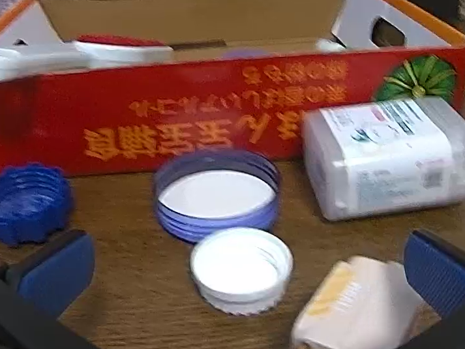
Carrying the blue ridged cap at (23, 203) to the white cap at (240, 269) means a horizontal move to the right in the frame.
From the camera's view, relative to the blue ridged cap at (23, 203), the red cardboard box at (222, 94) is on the right.
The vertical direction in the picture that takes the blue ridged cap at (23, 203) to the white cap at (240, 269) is down.
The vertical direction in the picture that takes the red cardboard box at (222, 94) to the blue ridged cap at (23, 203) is down.
